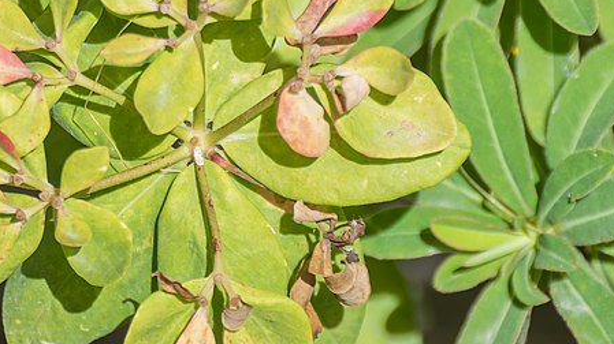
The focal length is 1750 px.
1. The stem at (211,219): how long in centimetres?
2.4 cm
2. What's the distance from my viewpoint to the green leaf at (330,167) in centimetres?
37.5 cm
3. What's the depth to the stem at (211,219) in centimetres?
37.2 cm
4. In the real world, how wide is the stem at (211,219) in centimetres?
0.2 cm
